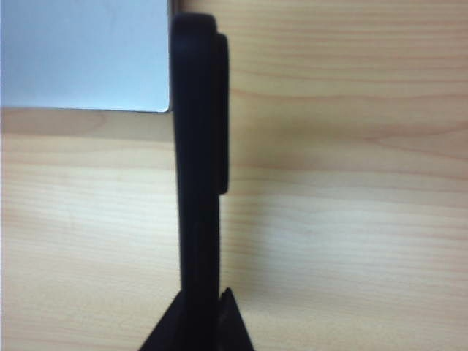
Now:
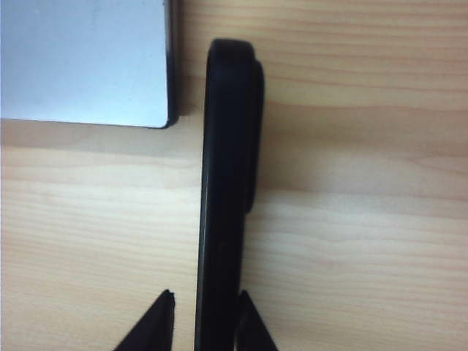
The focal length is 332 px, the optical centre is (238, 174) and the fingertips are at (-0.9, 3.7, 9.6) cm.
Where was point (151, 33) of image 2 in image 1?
[156, 34]
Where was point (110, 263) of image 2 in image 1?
[117, 238]
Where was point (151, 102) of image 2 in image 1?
[154, 89]
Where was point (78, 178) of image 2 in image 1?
[92, 162]
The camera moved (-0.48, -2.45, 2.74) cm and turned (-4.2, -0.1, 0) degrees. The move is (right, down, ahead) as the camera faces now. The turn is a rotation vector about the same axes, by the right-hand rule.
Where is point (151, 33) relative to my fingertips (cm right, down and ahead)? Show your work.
In image 1: (156, 34)
Lens distortion: small
Without the rotation = (156, 34) rotated by (4.2, 0.1, 0) degrees = (154, 4)
Parallax in y = 4 - 33 = -29 px
Pixels from centre = 4 - 174 = -170 px
Depth = (focal length · move down - pixels from centre · move ahead) / parallax = (332 · (-2.45) - (-170) · 2.74) / (-29) = (-813.4 - (-465.8)) / (-29) = -347.6 / (-29) = 12.0 cm
Right of the camera = (x - centre x) · depth / focal length = (151 - 238) · 12.0 / 332 = -3.1 cm
Down from the camera = (y - centre y) · depth / focal length = (33 - 174) · 12.0 / 332 = -5.1 cm
From the fingertips = (right, down, depth) - fingertips = (-3.1, -5.1, 12.0) - (-0.9, 3.7, 9.6) = (-2.2, -8.8, 2.4) cm
Between the fingers? no
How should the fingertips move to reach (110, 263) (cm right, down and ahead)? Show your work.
In image 1: (117, 238)
Lens distortion: small
Without the rotation = (117, 238) rotated by (4.2, 0.1, 0) degrees = (119, 213)
Parallax in y = 213 - 263 = -50 px
Pixels from centre = 213 - 174 = 39 px
Depth = (focal length · move down - pixels from centre · move ahead) / parallax = (332 · (-2.45) - 39 · 2.74) / (-50) = (-813.4 - 106.86) / (-50) = -920.26 / (-50) = 18.4 cm
Right of the camera = (x - centre x) · depth / focal length = (110 - 238) · 18.4 / 332 = -7.1 cm
Down from the camera = (y - centre y) · depth / focal length = (263 - 174) · 18.4 / 332 = 4.9 cm
From the fingertips = (right, down, depth) - fingertips = (-7.1, 4.9, 18.4) - (-0.9, 3.7, 9.6) = (-6.2, 1.2, 8.8) cm
Between the fingers? no
